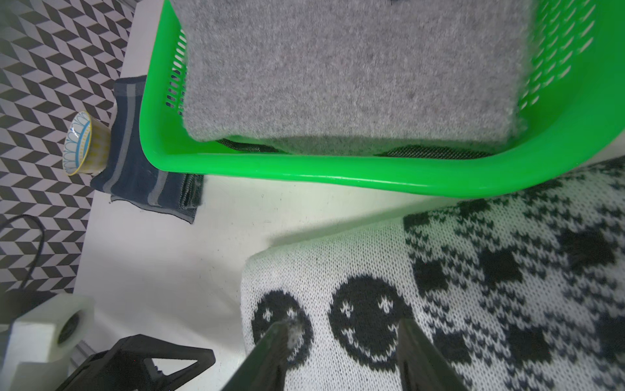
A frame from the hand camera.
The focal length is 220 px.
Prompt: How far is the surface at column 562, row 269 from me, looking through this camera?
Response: The depth at the surface at column 562, row 269 is 5.1 inches.

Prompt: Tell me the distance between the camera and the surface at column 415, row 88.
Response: The picture puts the surface at column 415, row 88 at a depth of 5.7 inches.

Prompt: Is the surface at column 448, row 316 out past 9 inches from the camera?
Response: Nope

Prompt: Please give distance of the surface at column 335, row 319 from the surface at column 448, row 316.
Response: The distance separating the surface at column 335, row 319 and the surface at column 448, row 316 is roughly 3.1 inches.

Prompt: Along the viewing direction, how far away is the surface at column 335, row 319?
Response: The depth of the surface at column 335, row 319 is 6.9 inches.

